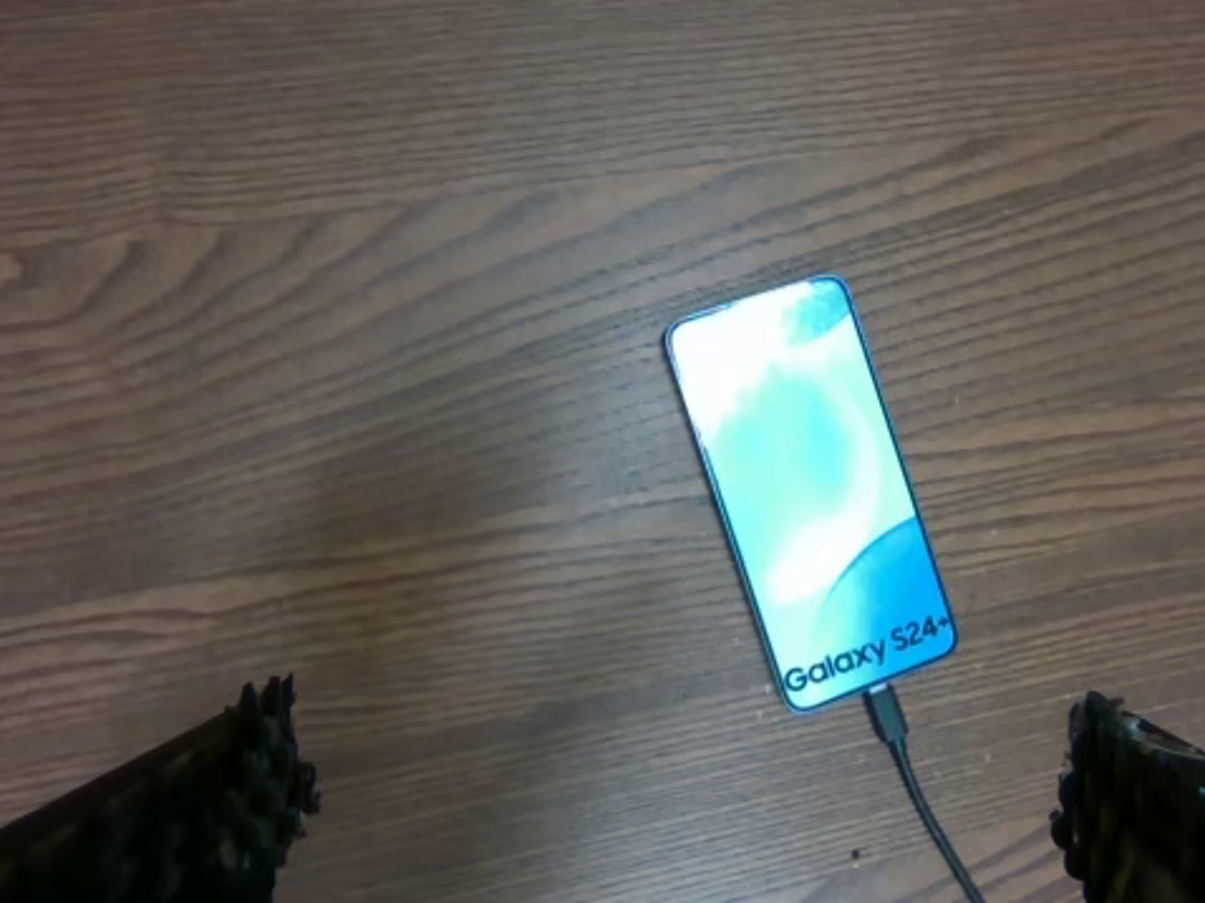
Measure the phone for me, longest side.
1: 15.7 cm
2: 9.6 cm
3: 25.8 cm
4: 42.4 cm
1: 15.7 cm
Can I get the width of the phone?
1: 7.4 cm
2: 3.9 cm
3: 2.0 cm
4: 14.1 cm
1: 7.4 cm
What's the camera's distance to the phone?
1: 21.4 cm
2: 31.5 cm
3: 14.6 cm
2: 31.5 cm
